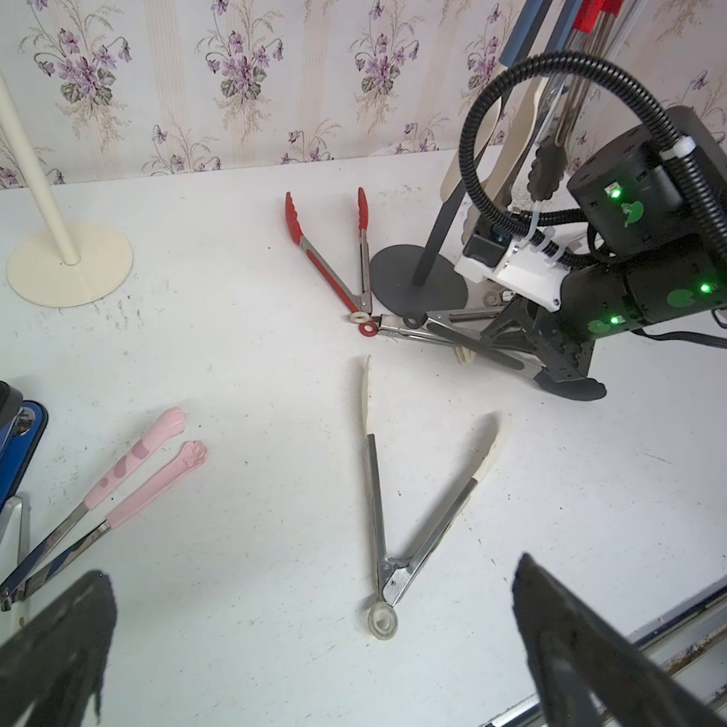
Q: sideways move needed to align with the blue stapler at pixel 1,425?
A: Looks like 260 mm to the left.
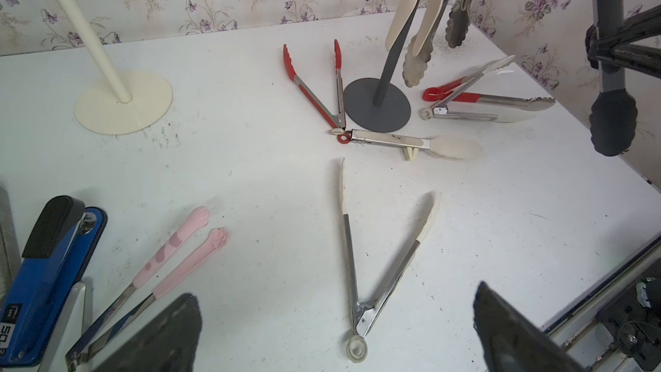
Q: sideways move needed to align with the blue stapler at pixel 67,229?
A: Looks like 300 mm to the left.
